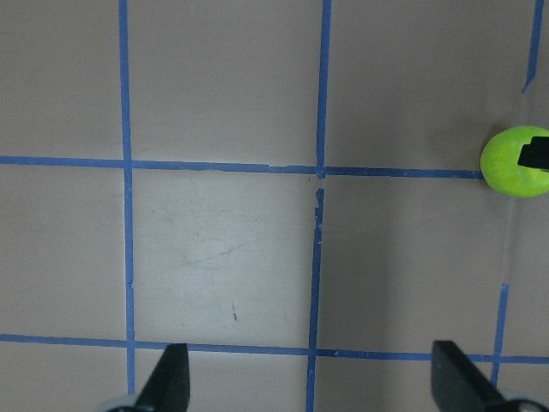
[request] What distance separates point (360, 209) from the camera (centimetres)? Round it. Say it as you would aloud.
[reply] forty-nine centimetres
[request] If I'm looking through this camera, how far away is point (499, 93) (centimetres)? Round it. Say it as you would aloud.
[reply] forty-seven centimetres
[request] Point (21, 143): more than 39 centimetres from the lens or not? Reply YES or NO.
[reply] YES
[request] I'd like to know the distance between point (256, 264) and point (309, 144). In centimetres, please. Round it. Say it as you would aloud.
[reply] sixteen centimetres
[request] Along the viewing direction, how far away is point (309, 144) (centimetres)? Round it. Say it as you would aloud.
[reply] forty-eight centimetres
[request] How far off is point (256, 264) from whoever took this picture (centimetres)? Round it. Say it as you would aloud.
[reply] fifty-one centimetres
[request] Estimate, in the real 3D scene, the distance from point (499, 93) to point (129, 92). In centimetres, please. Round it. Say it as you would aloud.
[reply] forty-four centimetres
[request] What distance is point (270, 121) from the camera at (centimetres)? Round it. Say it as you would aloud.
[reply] forty-eight centimetres
